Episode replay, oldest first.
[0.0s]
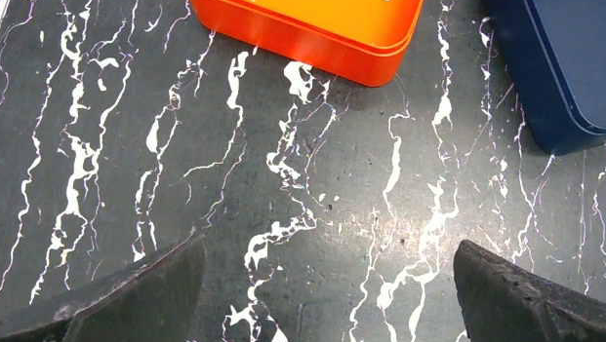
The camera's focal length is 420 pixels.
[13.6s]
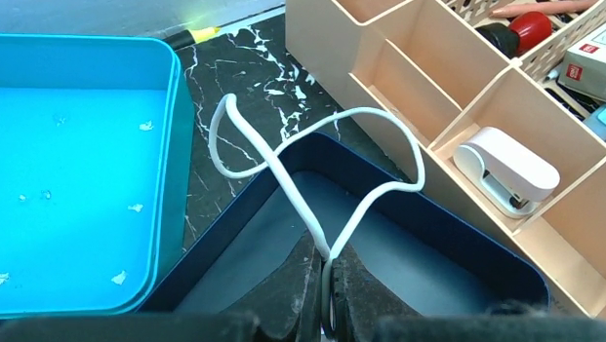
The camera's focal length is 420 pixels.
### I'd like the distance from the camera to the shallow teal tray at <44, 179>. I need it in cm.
30.8

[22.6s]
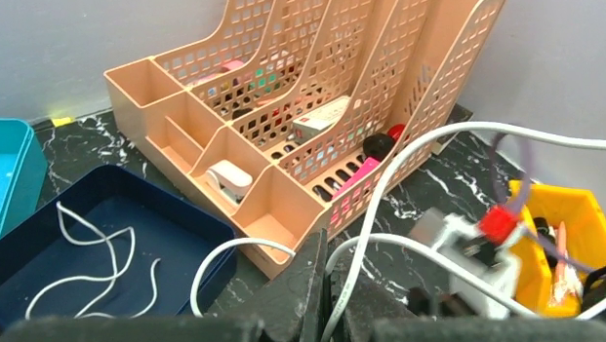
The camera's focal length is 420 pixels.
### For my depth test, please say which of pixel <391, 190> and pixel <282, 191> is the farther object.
pixel <391, 190>

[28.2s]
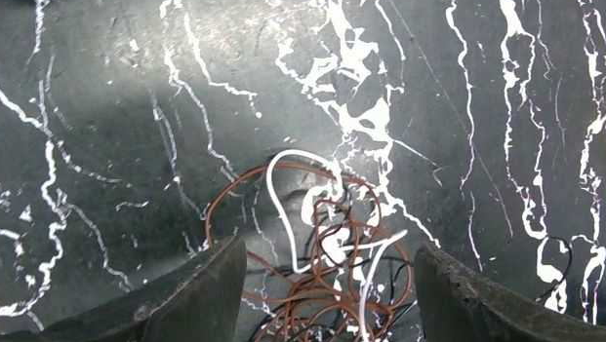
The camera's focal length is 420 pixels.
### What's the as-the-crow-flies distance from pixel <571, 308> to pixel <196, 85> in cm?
29.6

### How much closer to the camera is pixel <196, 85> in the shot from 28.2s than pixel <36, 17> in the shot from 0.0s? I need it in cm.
19.0

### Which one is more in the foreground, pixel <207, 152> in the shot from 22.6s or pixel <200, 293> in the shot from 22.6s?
pixel <200, 293> in the shot from 22.6s

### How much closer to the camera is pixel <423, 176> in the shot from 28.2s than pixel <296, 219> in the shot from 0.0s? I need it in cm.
10.2

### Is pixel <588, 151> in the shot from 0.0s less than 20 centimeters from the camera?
nope

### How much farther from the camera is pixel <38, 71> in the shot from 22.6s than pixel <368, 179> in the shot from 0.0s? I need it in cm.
22.0

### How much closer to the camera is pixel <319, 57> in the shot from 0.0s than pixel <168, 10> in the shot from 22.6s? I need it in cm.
26.7

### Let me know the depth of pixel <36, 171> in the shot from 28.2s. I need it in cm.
18.1

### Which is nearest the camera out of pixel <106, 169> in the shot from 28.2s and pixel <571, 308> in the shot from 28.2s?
pixel <106, 169> in the shot from 28.2s

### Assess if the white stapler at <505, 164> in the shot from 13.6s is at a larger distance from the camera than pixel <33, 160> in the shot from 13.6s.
nope

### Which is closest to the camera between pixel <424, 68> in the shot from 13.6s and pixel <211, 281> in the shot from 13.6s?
pixel <211, 281> in the shot from 13.6s

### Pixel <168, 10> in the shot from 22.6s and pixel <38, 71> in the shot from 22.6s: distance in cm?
18.5

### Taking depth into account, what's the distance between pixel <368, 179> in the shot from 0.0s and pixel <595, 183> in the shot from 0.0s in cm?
19.4

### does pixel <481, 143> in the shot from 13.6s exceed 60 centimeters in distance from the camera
nope

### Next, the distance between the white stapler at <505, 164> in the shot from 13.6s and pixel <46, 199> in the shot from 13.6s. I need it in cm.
30.9

